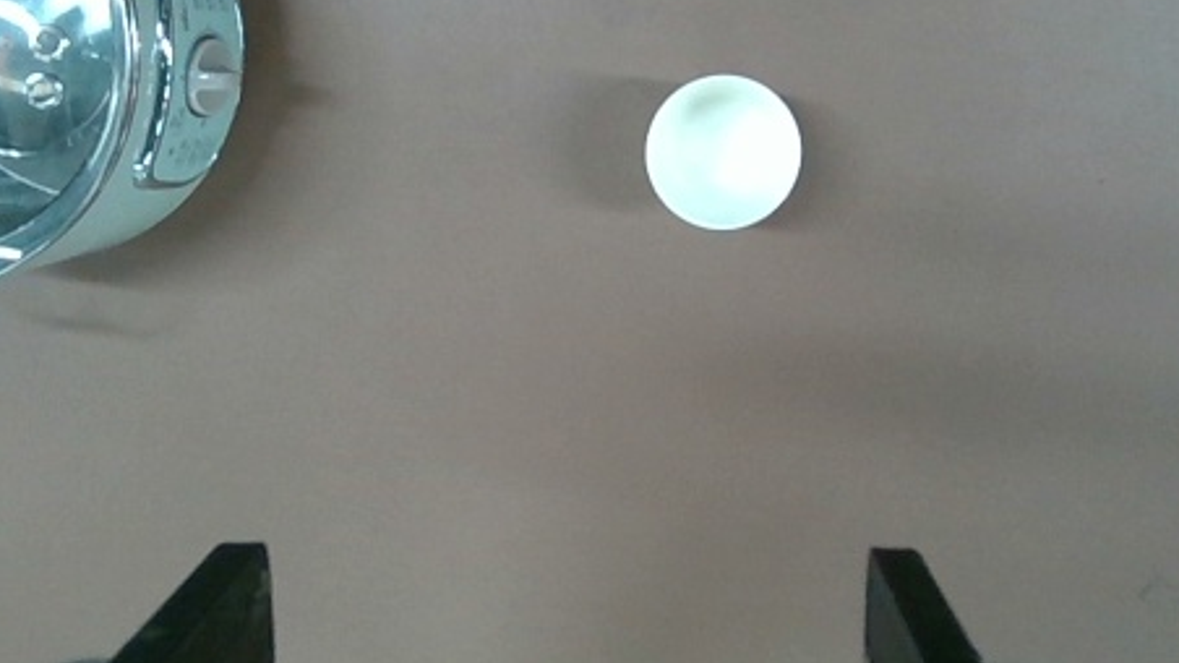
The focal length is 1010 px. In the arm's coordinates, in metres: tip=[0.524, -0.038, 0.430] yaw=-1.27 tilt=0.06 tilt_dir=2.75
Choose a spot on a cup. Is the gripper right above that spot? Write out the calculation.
Cup: at (723, 144)
Where the gripper would land: (642, 227)
Error right in the image ≈ 0.044 m
Error up in the image ≈ 0.052 m
Image right, in the arm's axes = (cos(yaw), sin(yaw)) = (cos(-1.27), sin(-1.27)) = (0.296, -0.955)
Image up, in the arm's axes = (-sin(yaw), cos(yaw)) = (0.955, 0.296)
Move = error right × image right + error up × image up = 0.044 × (0.296, -0.955) + 0.052 × (0.955, 0.296) = (0.063, -0.027) m
Target = tip + move = (0.524, -0.038) + (0.063, -0.027) = (0.587, -0.065) m
Length of the move = √(0.063² + (-0.027)²) = 0.069 m
Lined up (within 0.02 m)? 0.069 ≥ 0.02, so no
